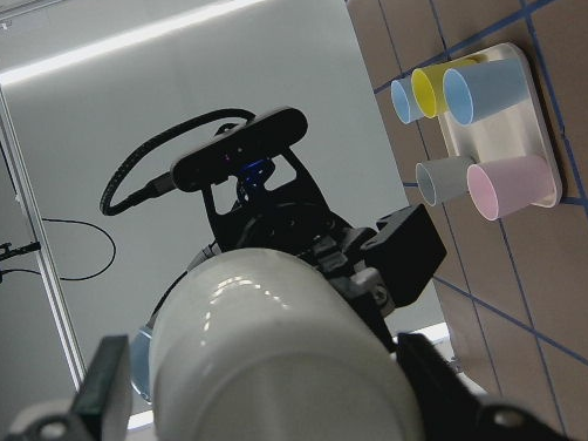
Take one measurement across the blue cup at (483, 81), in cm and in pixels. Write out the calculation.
True size ~ 6.4 cm
Endpoints: (480, 64), (491, 114)
Apparent size = sqrt((491 - 480)**2 + (114 - 64)**2) = 51 px
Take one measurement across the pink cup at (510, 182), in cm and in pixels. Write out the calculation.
True size ~ 6.4 cm
Endpoints: (501, 159), (520, 207)
Apparent size = sqrt((520 - 501)**2 + (207 - 159)**2) = 52 px
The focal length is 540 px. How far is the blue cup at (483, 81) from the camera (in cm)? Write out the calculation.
Depth = focal length * true size / apparent size = 540 * 6.4 / 51 = 67.8 cm
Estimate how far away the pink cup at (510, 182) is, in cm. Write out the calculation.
Depth = focal length * true size / apparent size = 540 * 6.4 / 52 = 66.5 cm
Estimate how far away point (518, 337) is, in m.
0.94
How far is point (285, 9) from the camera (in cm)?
257.5
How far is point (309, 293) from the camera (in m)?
0.15
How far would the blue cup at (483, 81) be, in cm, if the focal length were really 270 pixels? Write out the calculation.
Depth = focal length * true size / apparent size = 270 * 6.4 / 51 = 33.9 cm
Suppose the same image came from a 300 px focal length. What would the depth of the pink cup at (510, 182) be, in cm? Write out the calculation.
Depth = focal length * true size / apparent size = 300 * 6.4 / 52 = 36.9 cm
